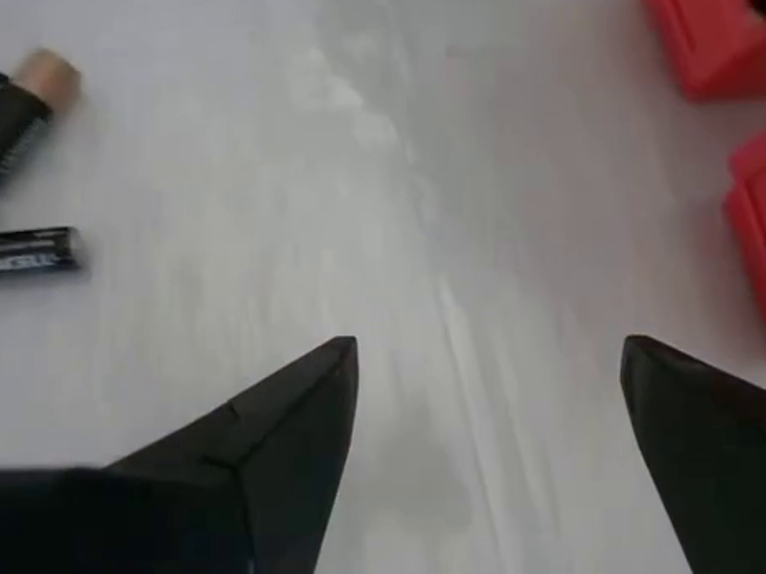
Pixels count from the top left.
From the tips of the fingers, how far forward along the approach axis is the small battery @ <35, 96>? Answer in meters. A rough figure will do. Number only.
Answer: 0.08
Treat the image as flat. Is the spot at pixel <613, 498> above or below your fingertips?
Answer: below
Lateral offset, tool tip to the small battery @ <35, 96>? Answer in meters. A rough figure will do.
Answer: 0.14 to the left
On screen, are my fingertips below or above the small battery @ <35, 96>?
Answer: below
